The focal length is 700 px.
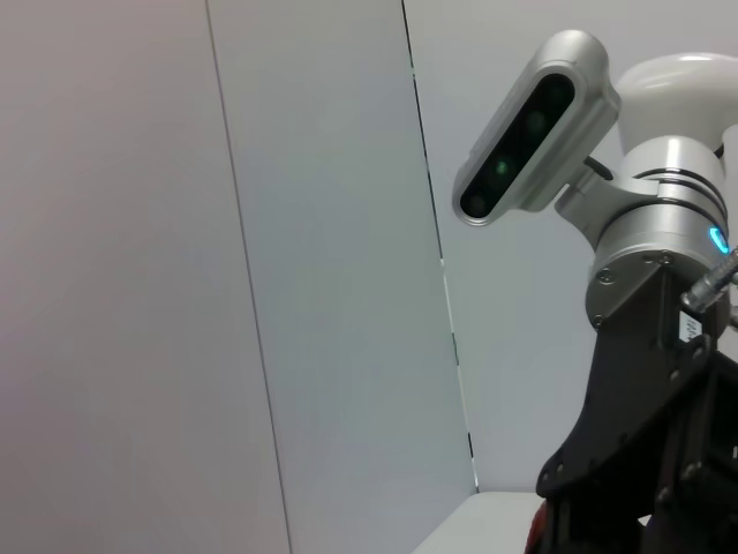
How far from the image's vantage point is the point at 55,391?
0.48 metres

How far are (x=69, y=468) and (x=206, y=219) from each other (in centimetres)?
23.5

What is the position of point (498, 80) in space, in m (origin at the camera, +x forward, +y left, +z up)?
(0.894, -0.174, 0.253)

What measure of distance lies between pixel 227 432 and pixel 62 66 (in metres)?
0.32

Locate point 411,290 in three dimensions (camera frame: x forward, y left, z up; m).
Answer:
(0.912, -0.065, -0.014)

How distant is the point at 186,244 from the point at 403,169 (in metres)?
0.40

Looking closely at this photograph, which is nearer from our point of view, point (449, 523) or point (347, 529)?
point (347, 529)

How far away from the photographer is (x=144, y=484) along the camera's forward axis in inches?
21.21

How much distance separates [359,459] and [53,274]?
407 mm

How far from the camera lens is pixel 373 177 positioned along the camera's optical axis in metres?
0.86

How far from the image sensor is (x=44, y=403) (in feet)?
1.56

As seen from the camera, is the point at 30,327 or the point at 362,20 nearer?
the point at 30,327

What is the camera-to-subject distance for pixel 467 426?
0.98 metres

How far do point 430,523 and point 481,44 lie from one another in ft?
2.00

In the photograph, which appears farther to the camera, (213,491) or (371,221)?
(371,221)

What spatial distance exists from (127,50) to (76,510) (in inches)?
13.88

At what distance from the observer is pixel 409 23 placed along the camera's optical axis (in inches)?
37.03

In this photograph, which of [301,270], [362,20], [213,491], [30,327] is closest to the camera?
[30,327]

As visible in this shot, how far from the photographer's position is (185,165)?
23.87 inches

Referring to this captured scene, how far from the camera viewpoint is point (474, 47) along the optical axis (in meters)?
0.90

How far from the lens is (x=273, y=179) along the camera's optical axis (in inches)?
27.74

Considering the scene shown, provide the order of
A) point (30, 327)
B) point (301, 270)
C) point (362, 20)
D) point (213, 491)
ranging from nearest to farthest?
1. point (30, 327)
2. point (213, 491)
3. point (301, 270)
4. point (362, 20)

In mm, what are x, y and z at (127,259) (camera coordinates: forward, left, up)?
(546, 181, 16)
